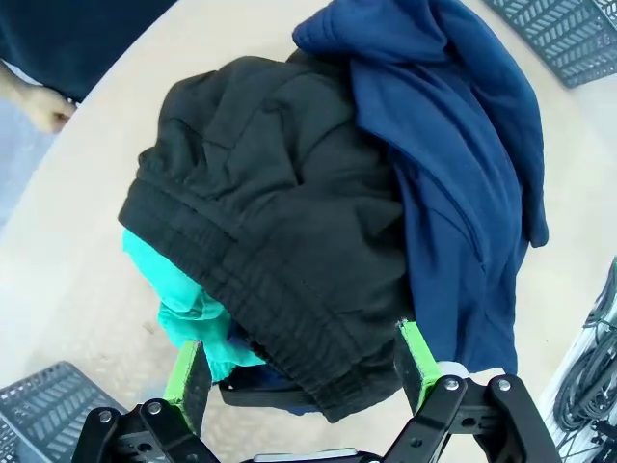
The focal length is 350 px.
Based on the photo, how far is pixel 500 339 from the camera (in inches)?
9.14

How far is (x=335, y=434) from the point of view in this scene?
0.296 m

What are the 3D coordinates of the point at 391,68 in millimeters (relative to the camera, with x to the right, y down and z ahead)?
(47, -93, 176)

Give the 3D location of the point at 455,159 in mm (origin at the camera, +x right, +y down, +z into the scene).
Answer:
(75, -38, 163)

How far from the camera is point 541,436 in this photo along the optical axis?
0.216 feet

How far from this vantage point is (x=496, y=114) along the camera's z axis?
0.188 meters

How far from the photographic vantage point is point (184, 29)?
0.279 meters

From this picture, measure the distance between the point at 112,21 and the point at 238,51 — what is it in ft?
0.631

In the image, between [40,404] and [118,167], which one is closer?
[40,404]

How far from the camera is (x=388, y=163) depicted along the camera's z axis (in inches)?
6.78

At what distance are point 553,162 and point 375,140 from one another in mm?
289

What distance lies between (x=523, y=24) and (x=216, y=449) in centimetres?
56.7

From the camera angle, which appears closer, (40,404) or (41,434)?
(41,434)

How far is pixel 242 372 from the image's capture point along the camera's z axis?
0.777ft

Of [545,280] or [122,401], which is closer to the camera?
[122,401]

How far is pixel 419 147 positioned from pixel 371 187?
32 mm

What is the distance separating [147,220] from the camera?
6.67 inches
